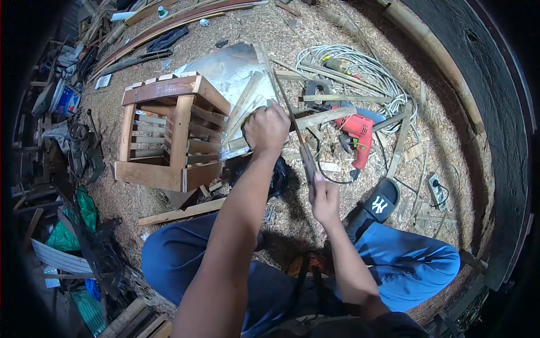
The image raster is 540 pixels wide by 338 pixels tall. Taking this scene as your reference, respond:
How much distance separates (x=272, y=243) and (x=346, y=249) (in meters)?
0.364

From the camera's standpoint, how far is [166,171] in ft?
0.774

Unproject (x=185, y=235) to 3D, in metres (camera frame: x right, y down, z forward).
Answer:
(-0.148, 0.100, 0.241)

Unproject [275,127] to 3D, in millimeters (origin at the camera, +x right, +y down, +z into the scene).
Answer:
(-2, -97, 356)

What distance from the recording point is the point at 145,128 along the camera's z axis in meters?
0.305

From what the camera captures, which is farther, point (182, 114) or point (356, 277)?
point (356, 277)

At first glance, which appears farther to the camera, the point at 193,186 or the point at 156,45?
the point at 156,45

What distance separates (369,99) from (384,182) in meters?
0.310

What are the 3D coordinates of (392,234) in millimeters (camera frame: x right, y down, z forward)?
(380, 197, 451)

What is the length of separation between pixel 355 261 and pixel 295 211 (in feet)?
1.030

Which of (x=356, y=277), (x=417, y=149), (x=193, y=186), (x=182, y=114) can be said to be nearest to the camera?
(x=182, y=114)

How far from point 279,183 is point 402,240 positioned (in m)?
0.441

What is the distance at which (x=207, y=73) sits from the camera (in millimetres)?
388

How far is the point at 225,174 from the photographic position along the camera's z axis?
624 mm

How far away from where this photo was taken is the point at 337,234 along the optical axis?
33.9 cm

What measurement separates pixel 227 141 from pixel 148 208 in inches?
22.80

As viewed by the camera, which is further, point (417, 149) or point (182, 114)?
point (417, 149)

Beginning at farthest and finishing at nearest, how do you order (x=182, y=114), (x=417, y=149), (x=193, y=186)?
(x=417, y=149), (x=193, y=186), (x=182, y=114)

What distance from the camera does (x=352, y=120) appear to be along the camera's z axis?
495mm

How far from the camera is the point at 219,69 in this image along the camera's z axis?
1.267 ft

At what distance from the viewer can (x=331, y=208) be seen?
33.7cm

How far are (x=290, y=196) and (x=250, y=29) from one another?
731 millimetres

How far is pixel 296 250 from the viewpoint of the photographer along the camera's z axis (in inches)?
24.29
